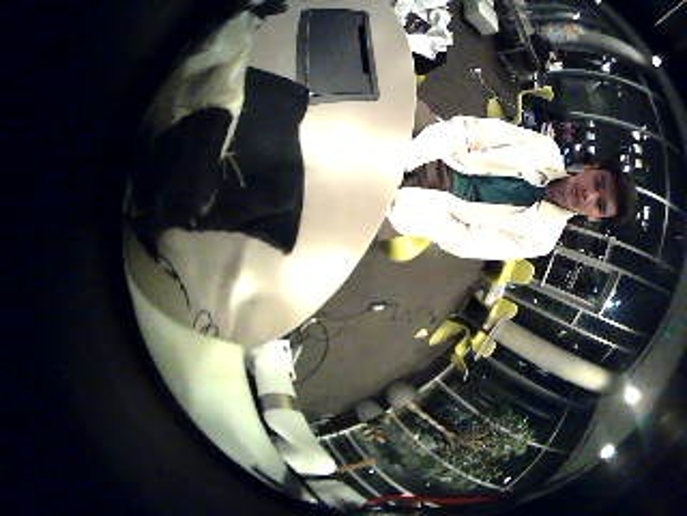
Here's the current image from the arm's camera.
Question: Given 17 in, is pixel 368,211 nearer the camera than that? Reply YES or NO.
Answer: YES

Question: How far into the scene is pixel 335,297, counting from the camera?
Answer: 42.5 in

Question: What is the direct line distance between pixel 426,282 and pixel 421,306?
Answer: 13.0 in

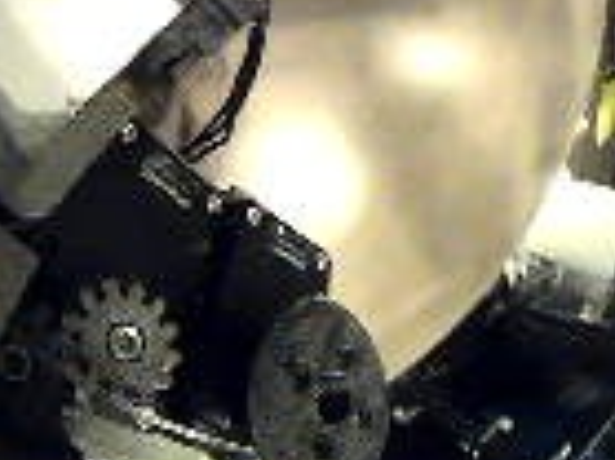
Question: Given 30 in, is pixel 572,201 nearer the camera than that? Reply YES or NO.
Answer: YES

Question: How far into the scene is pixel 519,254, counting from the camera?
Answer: 14.3 in

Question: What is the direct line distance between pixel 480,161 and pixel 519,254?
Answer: 9.6 in

